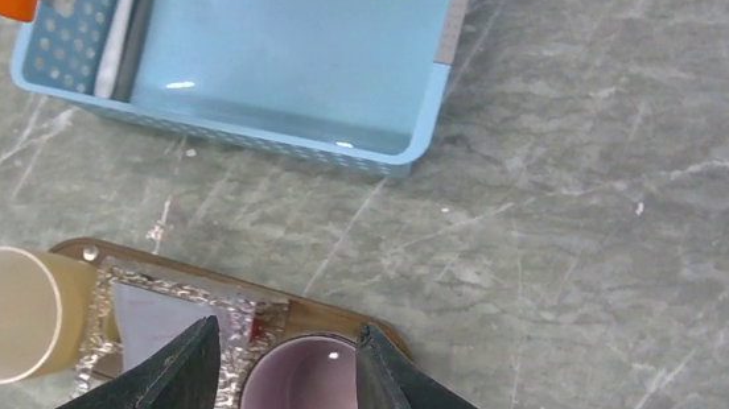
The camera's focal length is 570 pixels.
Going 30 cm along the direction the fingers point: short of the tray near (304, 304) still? No
